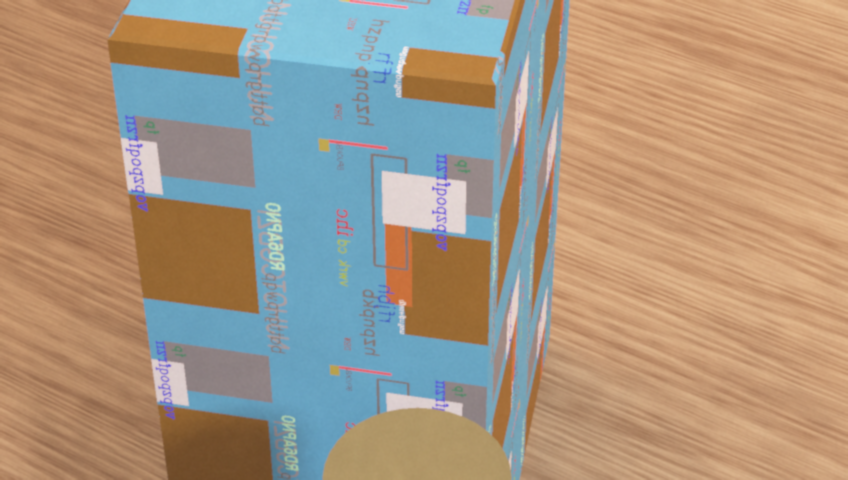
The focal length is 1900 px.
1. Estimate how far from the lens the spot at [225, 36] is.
0.32 meters
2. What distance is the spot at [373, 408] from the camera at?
0.37 meters
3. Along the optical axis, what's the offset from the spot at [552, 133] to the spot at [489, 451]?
-0.12 meters
